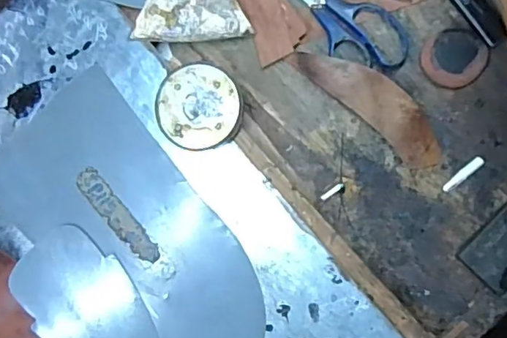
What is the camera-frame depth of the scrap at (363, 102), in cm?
47.3
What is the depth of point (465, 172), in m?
0.468
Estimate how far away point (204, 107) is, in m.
0.455
